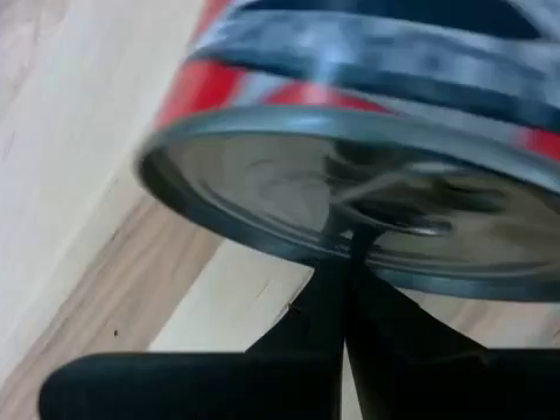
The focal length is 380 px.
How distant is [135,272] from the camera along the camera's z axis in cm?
13.2

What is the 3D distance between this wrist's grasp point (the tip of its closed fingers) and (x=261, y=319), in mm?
34

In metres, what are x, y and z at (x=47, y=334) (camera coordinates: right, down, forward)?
(-0.082, 0.044, 0.137)

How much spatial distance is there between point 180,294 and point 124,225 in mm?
30

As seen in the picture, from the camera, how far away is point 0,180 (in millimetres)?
137

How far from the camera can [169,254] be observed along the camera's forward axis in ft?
0.427

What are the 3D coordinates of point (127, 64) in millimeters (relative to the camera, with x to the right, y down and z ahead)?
(-51, -49, 130)

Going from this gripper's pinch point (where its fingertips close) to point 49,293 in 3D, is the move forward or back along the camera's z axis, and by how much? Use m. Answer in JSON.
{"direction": "forward", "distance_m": 0.028}

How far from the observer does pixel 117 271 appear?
0.436 ft

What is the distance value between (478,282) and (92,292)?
12.9 cm

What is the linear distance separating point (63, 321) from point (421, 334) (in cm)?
12.5

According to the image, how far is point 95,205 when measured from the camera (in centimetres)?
13.3

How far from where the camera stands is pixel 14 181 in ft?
0.448

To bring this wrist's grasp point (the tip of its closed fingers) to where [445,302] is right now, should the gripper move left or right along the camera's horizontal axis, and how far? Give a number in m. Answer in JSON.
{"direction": "right", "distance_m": 0.036}

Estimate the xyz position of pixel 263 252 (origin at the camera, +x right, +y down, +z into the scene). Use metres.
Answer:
(-0.005, 0.014, 0.124)

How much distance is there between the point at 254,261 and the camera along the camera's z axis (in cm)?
12.6

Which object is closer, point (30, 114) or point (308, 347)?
point (308, 347)

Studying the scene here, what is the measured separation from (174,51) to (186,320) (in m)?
0.090

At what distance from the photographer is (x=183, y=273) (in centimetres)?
13.0

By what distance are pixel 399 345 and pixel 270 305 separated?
0.235 ft

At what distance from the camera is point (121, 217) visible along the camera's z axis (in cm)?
13.2

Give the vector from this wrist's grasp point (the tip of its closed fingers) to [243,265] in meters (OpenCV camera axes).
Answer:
(-0.029, -0.002, 0.019)

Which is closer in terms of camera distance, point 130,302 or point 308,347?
point 308,347
